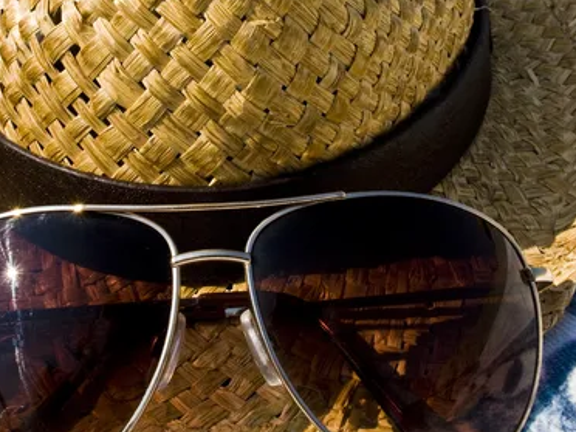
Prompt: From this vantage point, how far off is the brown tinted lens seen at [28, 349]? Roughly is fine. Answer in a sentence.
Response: In camera coordinates, the brown tinted lens seen at [28, 349] has a depth of 27 cm.

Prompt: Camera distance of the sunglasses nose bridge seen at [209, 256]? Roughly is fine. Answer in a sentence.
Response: Relative to the camera, the sunglasses nose bridge seen at [209, 256] sits at a depth of 27 cm.

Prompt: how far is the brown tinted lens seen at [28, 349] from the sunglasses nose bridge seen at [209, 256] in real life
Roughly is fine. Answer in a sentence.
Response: The vector from the sunglasses nose bridge seen at [209, 256] to the brown tinted lens seen at [28, 349] has a length of 5 cm.

